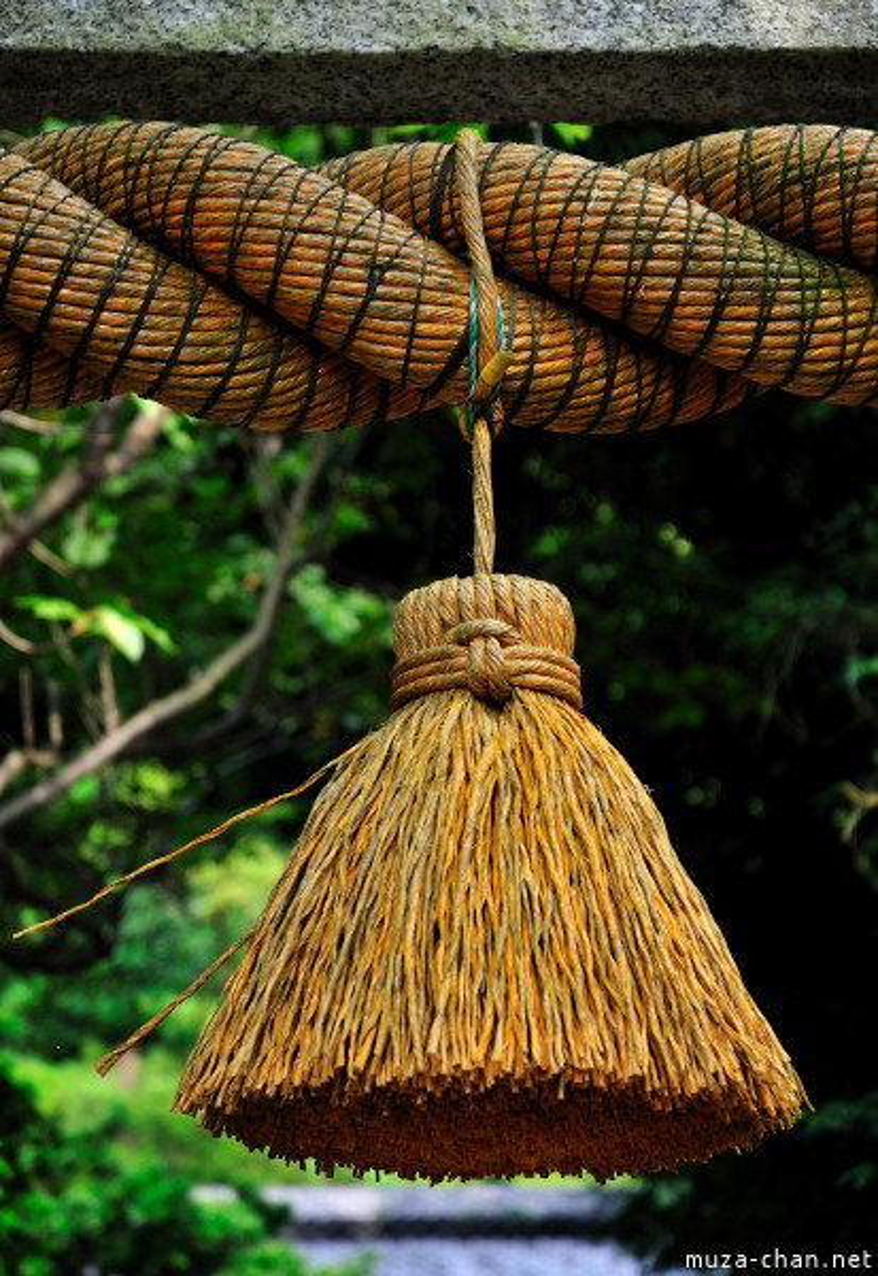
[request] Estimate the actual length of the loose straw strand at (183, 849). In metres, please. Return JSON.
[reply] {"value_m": 0.246}
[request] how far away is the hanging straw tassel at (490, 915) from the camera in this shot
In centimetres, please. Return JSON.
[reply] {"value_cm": 129.5}
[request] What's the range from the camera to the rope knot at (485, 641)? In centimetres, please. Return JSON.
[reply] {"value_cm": 141.1}
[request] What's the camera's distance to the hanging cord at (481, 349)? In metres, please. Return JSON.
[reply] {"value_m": 1.459}
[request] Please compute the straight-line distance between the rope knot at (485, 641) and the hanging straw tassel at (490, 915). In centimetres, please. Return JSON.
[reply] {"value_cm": 19.5}
